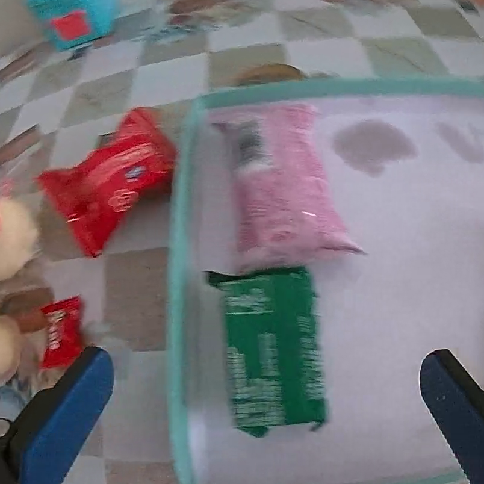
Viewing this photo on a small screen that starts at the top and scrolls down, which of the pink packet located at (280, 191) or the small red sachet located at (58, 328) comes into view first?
The pink packet
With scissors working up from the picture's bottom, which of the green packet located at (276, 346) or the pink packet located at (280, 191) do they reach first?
The green packet
